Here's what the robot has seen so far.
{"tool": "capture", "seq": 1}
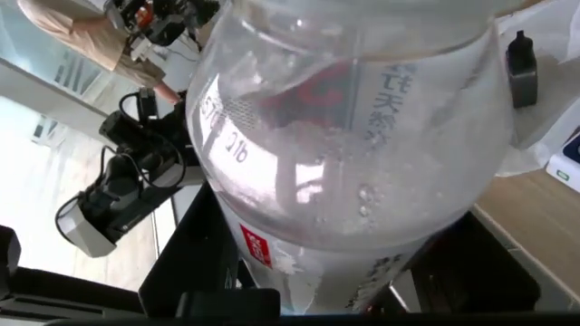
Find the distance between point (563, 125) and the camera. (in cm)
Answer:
The camera is separated from point (563, 125) by 42.8 cm.
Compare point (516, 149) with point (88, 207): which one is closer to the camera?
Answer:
Of point (516, 149) and point (88, 207), the lower depth value goes to point (516, 149).
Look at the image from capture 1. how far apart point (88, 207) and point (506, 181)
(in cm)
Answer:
distance from point (88, 207) to point (506, 181) is roughly 73.2 cm
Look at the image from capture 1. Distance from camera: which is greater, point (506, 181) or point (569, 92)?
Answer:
Ranking point (506, 181) and point (569, 92) by depth, the farther comes out as point (506, 181).
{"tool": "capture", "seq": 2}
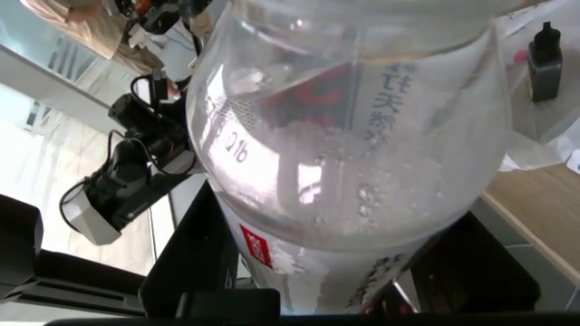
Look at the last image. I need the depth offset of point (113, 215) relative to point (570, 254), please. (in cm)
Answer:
The difference in camera distance, point (113, 215) minus point (570, 254), is 9.4 cm.
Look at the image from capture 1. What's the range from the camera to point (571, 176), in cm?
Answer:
The camera is separated from point (571, 176) by 41.5 cm.
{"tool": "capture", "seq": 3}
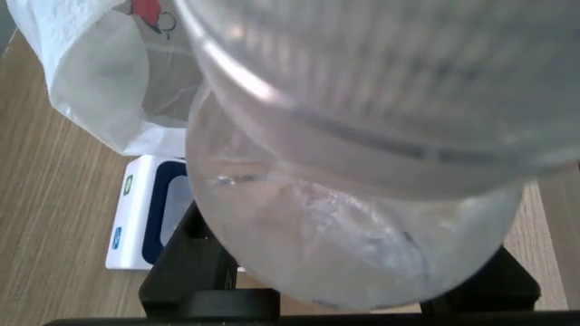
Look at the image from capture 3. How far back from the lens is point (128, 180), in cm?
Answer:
The distance from the camera to point (128, 180) comes out to 26.5 cm.
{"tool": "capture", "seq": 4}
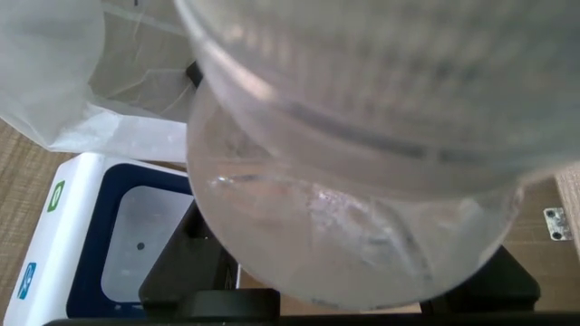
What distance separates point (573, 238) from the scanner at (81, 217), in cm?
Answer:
The Euclidean distance from point (573, 238) to the scanner at (81, 217) measures 40.9 cm.
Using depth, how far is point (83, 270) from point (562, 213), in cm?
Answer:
A straight line from point (83, 270) to point (562, 213) would be 40.7 cm long.
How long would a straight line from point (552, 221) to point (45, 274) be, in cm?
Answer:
Point (552, 221) and point (45, 274) are 41.9 cm apart.
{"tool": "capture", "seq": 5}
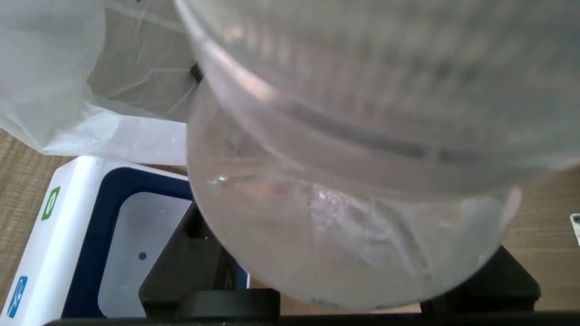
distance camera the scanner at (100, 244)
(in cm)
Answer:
The camera sees the scanner at (100, 244) at a depth of 17.2 cm.
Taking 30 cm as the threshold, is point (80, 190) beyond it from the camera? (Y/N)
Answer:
N
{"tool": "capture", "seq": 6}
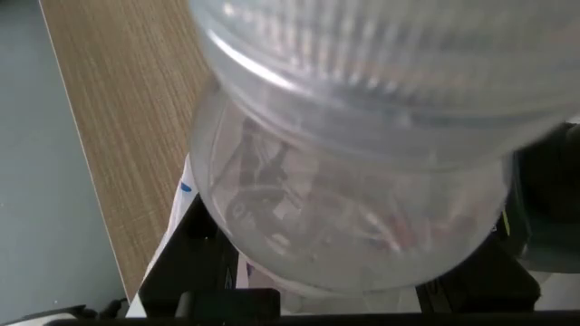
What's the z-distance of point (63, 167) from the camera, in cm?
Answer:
In camera coordinates, point (63, 167) has a depth of 90.6 cm.
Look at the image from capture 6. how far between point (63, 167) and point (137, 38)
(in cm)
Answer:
The distance separating point (63, 167) and point (137, 38) is roughly 89.7 cm.
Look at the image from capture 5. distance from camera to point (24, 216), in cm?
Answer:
Judging by eye, point (24, 216) is 18.3 cm from the camera.
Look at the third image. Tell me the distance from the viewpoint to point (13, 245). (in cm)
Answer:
The picture puts point (13, 245) at a depth of 20.9 cm.
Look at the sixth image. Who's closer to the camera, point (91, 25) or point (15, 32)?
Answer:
When point (91, 25) and point (15, 32) are compared by distance to the camera, the closer is point (91, 25).
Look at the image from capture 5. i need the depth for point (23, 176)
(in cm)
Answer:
In camera coordinates, point (23, 176) has a depth of 18.7 cm.
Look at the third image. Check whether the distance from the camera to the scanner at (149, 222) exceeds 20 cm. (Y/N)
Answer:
Y
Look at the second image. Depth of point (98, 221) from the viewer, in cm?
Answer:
Relative to the camera, point (98, 221) sits at a depth of 50.2 cm.
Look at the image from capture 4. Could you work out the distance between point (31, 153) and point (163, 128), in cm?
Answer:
From point (31, 153) to point (163, 128) it is 10.6 cm.
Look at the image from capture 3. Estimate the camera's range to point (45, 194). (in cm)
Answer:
Point (45, 194) has a depth from the camera of 22.6 cm.
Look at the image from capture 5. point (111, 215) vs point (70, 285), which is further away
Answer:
From the camera's viewpoint, the farther of point (111, 215) and point (70, 285) is point (111, 215).
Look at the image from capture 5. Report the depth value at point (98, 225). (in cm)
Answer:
In camera coordinates, point (98, 225) has a depth of 17.3 cm.
